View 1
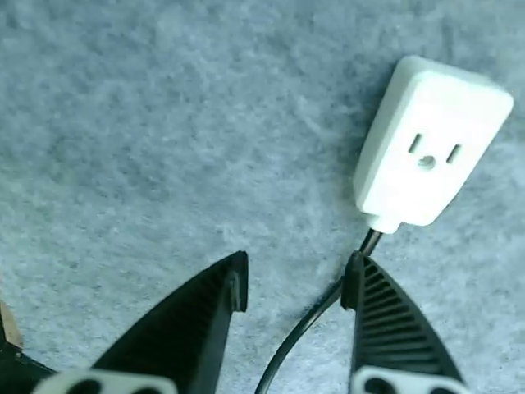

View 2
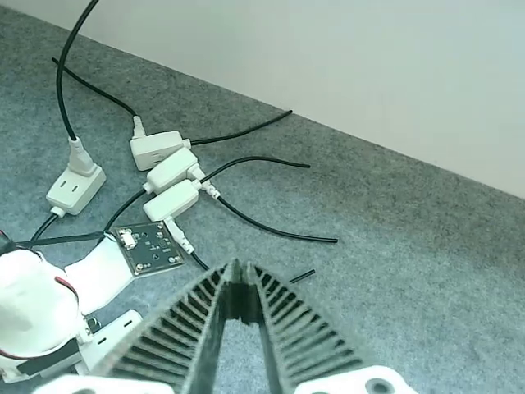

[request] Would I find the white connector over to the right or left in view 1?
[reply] Right
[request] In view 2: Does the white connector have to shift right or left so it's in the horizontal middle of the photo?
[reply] Right
